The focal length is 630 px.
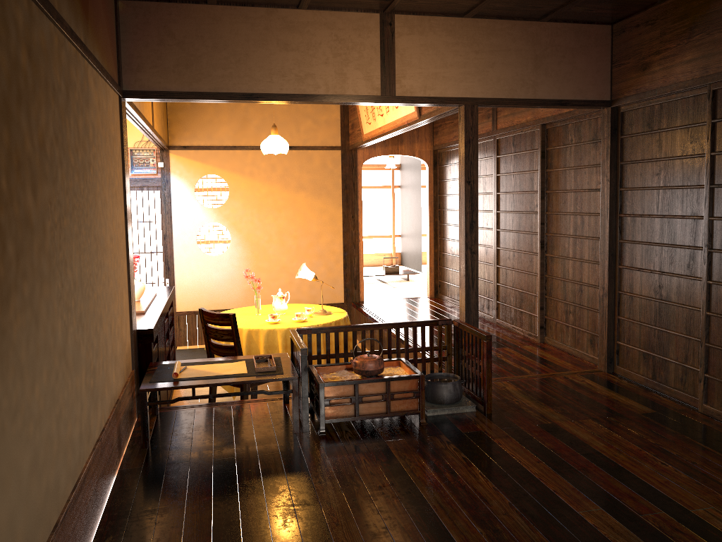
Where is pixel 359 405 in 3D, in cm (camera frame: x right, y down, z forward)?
(-1, 90, 370)

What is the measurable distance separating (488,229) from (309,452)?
4.04 metres

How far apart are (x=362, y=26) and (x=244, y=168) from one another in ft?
13.1

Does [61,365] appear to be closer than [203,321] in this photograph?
Yes

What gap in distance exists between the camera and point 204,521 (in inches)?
105

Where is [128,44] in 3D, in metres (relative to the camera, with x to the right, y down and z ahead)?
(-1.43, -1.29, 3.85)

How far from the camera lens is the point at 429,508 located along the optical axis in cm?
274

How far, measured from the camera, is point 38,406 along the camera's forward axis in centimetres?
190

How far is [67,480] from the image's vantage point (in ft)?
7.27

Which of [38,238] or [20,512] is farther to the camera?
[38,238]

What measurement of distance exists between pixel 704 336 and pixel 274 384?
3.84 meters

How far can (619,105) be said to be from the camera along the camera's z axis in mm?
4543

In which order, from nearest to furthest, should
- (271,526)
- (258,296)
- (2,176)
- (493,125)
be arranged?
(2,176), (271,526), (258,296), (493,125)

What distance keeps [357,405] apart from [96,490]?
4.94 ft

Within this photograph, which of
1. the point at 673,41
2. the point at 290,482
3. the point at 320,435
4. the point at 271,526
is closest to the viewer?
the point at 271,526

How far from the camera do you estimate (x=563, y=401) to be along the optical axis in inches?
162

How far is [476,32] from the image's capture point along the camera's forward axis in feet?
14.3

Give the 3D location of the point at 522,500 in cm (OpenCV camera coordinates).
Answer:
(72, 111, 279)

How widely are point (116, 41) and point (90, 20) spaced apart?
83cm

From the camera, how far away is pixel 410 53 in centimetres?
426

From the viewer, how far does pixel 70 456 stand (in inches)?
89.7

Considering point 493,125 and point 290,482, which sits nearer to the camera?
point 290,482

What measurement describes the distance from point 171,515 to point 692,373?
3.25 m
